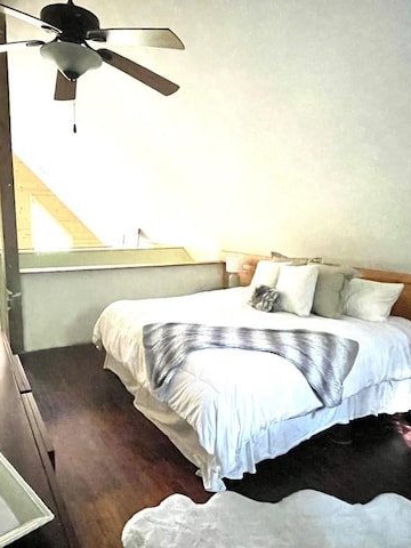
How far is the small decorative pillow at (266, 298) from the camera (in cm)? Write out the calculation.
Edge pixels: (252, 293), (277, 303)
Physical size ≈ 22.7 cm
Apparent size = √((277 - 252)² + (303 - 293)²) = 27 px
Focal length ≈ 400 px
Distance = focal length · physical size / apparent size = 400 · 22.7 / 27 = 336.3 cm
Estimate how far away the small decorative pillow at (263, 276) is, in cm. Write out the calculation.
Edge pixels: (262, 260), (254, 289)
Physical size ≈ 27.4 cm
Apparent size = √((262 - 254)² + (289 - 260)²) = 30 px
Distance = focal length · physical size / apparent size = 400 · 27.4 / 30 = 365.3 cm
